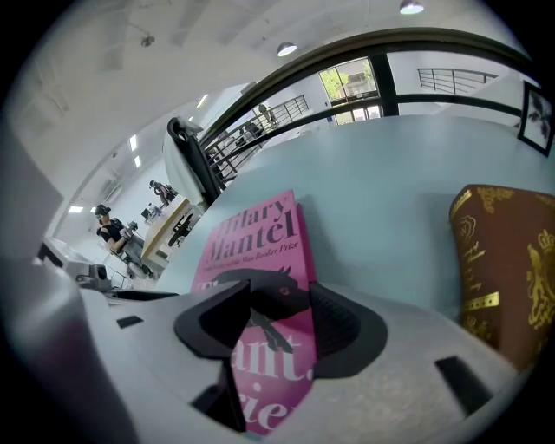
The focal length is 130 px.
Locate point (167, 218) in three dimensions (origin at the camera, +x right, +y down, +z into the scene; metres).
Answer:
(-0.835, 0.009, 0.804)

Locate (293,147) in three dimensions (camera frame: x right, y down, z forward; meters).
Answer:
(0.048, -0.229, 0.401)

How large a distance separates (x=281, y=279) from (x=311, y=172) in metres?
0.216

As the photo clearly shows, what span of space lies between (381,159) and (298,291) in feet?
0.791

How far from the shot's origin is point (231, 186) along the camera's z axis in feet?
1.440

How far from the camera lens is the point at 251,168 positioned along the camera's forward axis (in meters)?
0.458

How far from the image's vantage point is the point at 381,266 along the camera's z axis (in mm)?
97

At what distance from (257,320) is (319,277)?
7.0cm

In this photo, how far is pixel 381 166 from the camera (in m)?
0.170

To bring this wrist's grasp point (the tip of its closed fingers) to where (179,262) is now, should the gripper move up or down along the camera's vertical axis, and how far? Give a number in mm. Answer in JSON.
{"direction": "down", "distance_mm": 64}

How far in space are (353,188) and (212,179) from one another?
620 millimetres

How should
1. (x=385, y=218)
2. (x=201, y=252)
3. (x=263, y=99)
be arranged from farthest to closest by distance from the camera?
(x=263, y=99)
(x=201, y=252)
(x=385, y=218)

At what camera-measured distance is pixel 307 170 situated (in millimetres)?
263

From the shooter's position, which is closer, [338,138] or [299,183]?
[299,183]

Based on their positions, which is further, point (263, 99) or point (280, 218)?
point (263, 99)

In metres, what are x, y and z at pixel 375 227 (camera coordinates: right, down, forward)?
(0.104, 0.012, 0.122)

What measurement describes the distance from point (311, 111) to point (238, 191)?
278.75 inches

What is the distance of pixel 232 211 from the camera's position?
30.4 centimetres

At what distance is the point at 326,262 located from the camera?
0.126 metres

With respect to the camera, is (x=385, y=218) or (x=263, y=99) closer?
(x=385, y=218)

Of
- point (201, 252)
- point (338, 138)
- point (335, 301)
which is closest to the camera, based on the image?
point (335, 301)

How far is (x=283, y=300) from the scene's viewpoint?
0.095 m

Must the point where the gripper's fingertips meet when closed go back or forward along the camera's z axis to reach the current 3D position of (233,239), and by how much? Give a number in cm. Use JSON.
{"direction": "forward", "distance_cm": 4.2}

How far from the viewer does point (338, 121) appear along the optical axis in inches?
203.03

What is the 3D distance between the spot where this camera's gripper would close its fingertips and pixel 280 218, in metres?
0.060

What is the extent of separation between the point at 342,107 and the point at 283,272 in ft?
1.984

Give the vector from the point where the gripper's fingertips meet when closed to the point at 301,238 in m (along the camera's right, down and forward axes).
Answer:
(0.028, -0.034, 0.012)
